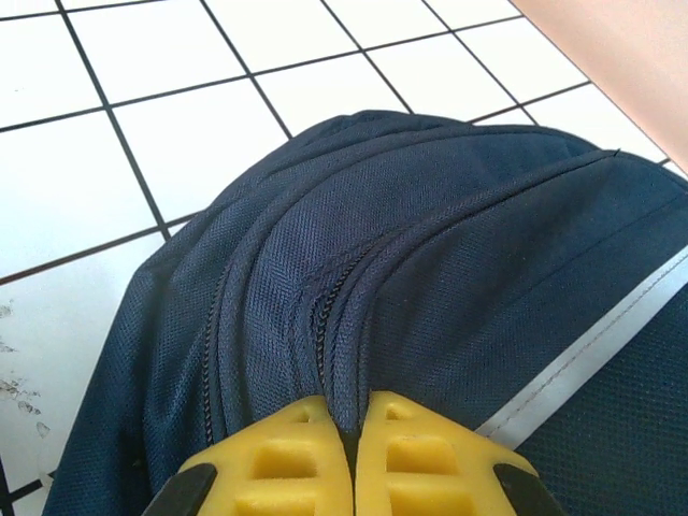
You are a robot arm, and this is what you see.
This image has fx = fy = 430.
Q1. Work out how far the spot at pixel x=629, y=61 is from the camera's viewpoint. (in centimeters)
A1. Approximately 37.9cm.

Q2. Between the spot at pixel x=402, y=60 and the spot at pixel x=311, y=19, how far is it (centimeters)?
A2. Approximately 8.5cm.

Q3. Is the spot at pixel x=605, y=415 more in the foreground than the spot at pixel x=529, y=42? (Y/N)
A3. Y.

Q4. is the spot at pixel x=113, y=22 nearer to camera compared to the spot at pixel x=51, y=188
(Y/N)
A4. N.

